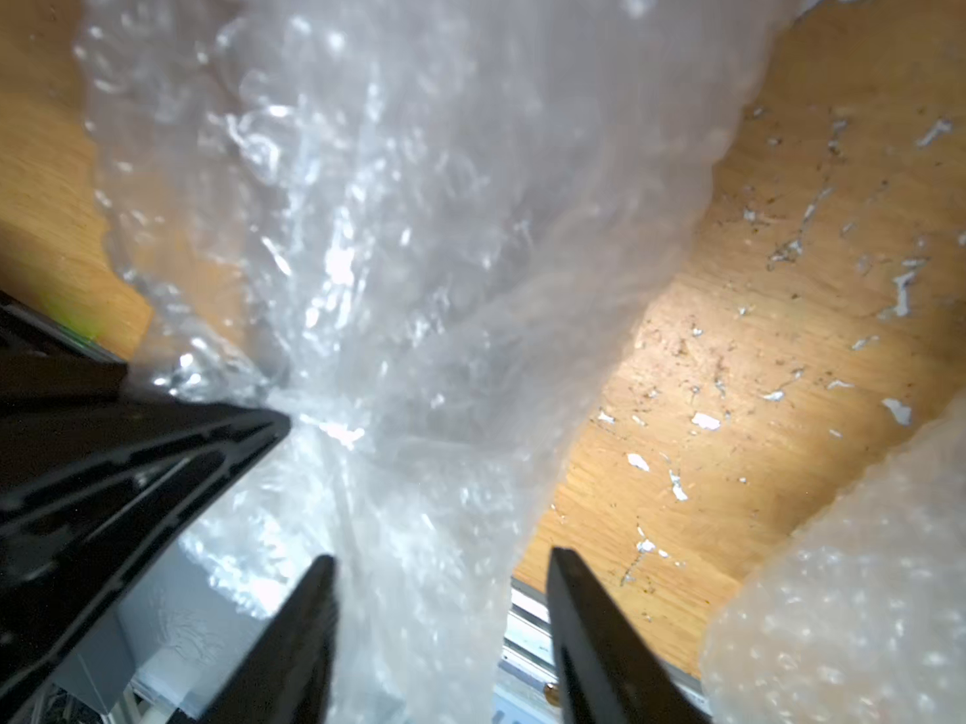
Prompt: Please say distance from gripper finger tip until the bubble wrap at x=898, y=621. Measure in meters.
Response: 0.108 metres.

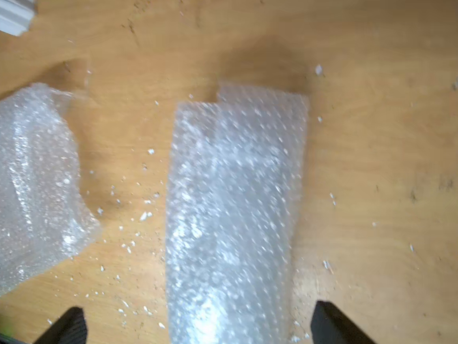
Prompt: Please say distance from gripper finger tip until the bubble wrap roll at x=239, y=140. Measure in meters.
Response: 0.134 metres.

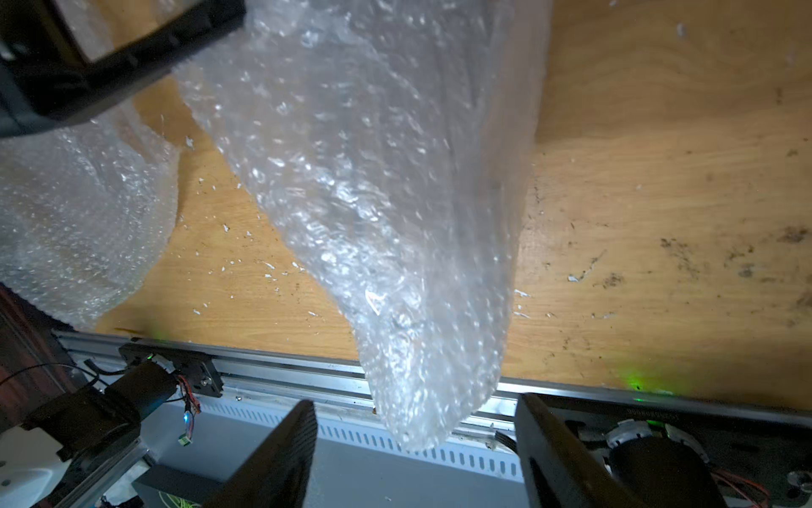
Prompt: Please say distance from gripper finger tip until the bubble wrap roll at x=342, y=73. Measure in meters.
Response: 0.109 metres.

